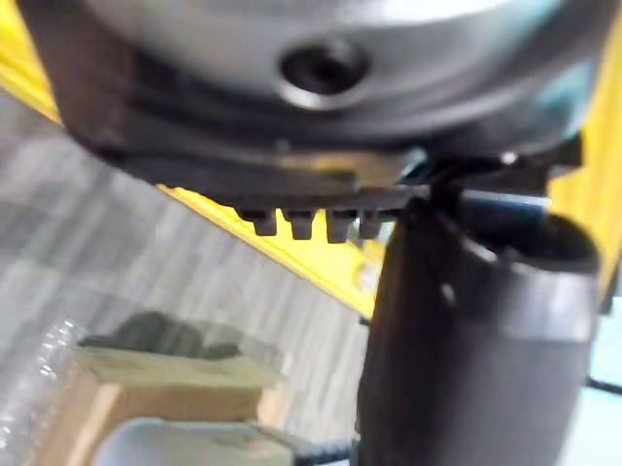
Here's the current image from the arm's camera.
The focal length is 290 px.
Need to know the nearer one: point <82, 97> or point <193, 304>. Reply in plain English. Point <82, 97> is in front.
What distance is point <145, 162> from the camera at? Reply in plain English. Around 2.1 in.
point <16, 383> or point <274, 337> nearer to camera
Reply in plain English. Point <16, 383> is nearer.
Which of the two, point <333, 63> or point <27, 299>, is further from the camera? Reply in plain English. I'd go with point <27, 299>.
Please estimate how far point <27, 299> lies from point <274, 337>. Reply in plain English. 25.8 in or so.
